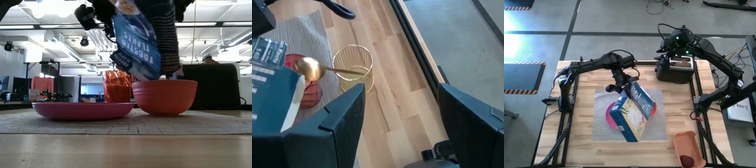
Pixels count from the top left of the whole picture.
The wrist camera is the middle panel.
Q: What distance along the pointing axis separates the jaws from the gold spoon at [309, 67]? Report lengths in millimetres.
A: ~193 mm
Q: how far sideways is the gold spoon at [309, 67] from the tool tip
Report lengths in millimetres.
A: 139 mm to the left
